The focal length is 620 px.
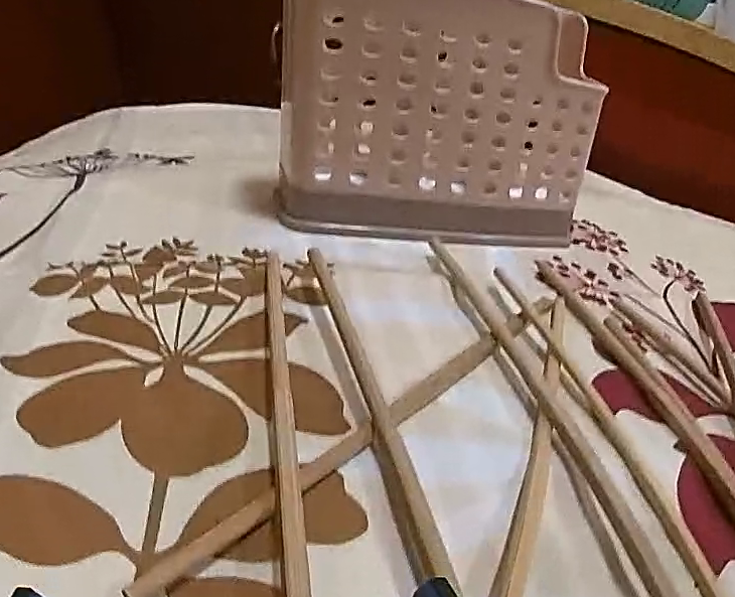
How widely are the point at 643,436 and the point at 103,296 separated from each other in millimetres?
239

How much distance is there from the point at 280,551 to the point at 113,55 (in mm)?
1027

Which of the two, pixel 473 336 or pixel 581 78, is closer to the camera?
pixel 473 336

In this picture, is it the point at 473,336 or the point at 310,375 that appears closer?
the point at 310,375

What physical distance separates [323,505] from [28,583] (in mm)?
88

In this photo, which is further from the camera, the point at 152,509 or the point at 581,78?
the point at 581,78

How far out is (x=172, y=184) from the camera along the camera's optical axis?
1.262ft

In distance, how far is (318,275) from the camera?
0.278 m

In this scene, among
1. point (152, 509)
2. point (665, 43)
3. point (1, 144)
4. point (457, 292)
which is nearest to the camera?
point (152, 509)

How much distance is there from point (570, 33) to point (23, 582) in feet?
1.337

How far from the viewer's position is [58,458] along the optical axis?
171 mm

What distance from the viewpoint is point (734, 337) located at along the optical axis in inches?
13.13

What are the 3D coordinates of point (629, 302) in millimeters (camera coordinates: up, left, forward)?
(5, -153, 338)

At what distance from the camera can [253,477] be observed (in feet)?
0.589

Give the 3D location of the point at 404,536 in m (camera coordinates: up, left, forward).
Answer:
(-0.068, -0.012, 0.171)

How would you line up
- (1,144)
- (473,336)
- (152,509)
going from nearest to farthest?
1. (152,509)
2. (473,336)
3. (1,144)

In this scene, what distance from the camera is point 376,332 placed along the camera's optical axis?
10.28 inches

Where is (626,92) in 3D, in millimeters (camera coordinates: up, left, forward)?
(275, -339, 715)

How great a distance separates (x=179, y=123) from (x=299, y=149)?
0.303 m

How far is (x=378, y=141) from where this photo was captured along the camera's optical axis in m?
0.322

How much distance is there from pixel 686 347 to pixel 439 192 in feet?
0.523

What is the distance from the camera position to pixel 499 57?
1.012 feet

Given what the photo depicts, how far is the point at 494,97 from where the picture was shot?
1.052ft
